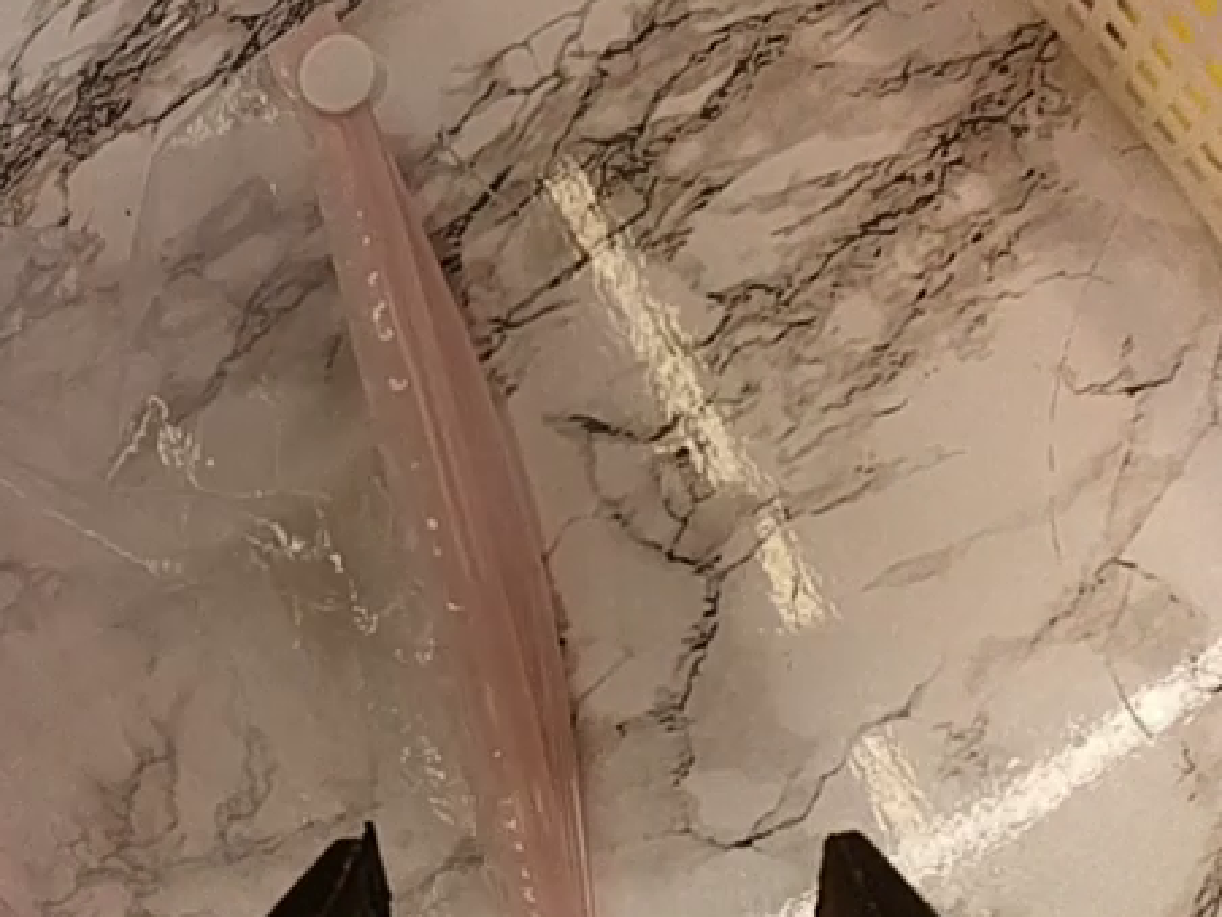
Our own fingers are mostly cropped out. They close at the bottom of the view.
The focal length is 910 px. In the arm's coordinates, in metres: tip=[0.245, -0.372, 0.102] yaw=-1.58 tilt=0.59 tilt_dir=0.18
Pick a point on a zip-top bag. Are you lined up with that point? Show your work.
Zip-top bag: at (33, 607)
Going straight down, the gripper lands at: (655, 722)
Offset right in the image ~ -0.164 m
Offset up in the image ~ 0.019 m
Image right, in the arm's axes = (cos(yaw), sin(yaw)) = (cos(-1.58), sin(-1.58)) = (-0.009, -1.000)
Image up, in the arm's axes = (-sin(yaw), cos(yaw)) = (1.000, -0.009)
Move = offset right * image right + offset up * image up = -0.164 * (-0.009, -1.000) + 0.019 * (1.000, -0.009) = (0.020, 0.164) m
Target = tip + move = (0.245, -0.372) + (0.020, 0.164) = (0.265, -0.208) m
Distance to move = sqrt(0.020**2 + 0.164**2) = 0.165 m
Lined up (within 0.02 m)? 0.165 >= 0.02, so no
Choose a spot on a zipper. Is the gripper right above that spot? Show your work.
Zipper: at (452, 526)
Going straight down, the gripper lands at: (655, 722)
Offset right in the image ~ -0.041 m
Offset up in the image ~ 0.043 m
Image right, in the arm's axes = (cos(yaw), sin(yaw)) = (cos(-1.58), sin(-1.58)) = (-0.009, -1.000)
Image up, in the arm's axes = (-sin(yaw), cos(yaw)) = (1.000, -0.009)
Move = offset right * image right + offset up * image up = -0.041 * (-0.009, -1.000) + 0.043 * (1.000, -0.009) = (0.043, 0.041) m
Target = tip + move = (0.245, -0.372) + (0.043, 0.041) = (0.288, -0.331) m
Distance to move = sqrt(0.043**2 + 0.041**2) = 0.059 m
Lined up (within 0.02 m)? 0.059 >= 0.02, so no
